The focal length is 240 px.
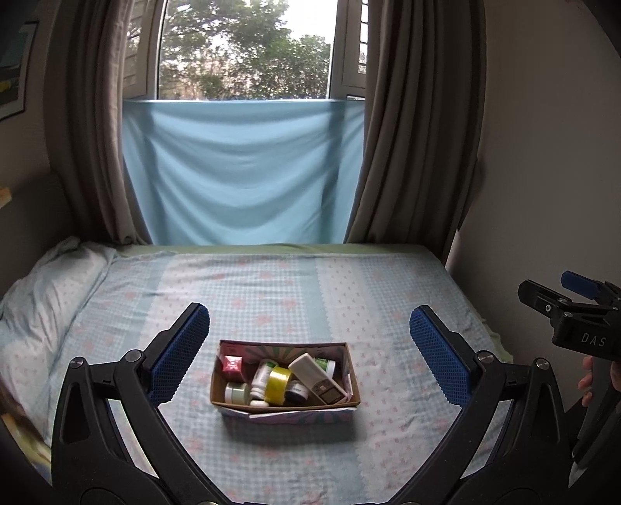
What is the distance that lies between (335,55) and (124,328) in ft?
4.50

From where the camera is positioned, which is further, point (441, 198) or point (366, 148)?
point (441, 198)

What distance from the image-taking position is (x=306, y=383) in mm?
481

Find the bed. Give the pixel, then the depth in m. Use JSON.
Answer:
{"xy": [349, 295], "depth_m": 0.814}

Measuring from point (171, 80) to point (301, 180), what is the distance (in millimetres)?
847

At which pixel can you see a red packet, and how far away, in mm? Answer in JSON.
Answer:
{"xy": [232, 364], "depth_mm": 458}

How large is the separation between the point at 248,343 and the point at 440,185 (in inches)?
41.00

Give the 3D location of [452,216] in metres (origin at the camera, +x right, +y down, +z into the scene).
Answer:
(0.701, -0.104, 1.041)

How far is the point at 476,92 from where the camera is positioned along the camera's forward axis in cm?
73.0

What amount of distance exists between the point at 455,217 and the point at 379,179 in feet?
1.48

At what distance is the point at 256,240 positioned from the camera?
1.27m

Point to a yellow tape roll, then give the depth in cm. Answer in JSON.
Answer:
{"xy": [278, 383], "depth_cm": 44.9}

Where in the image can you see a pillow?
[43, 295]

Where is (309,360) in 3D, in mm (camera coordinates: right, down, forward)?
(-5, 274, 487)

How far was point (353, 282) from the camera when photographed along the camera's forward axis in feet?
2.87

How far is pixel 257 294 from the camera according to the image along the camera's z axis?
0.79 meters

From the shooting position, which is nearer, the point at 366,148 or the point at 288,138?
the point at 366,148

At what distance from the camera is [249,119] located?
37.57 inches

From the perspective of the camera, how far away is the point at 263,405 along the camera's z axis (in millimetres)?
428

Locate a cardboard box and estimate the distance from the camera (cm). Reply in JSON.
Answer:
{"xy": [285, 412], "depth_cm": 38.7}

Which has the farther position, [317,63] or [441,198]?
[441,198]

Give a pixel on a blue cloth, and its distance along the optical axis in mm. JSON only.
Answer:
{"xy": [241, 175], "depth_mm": 1080}

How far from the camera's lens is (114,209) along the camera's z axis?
80.0 cm
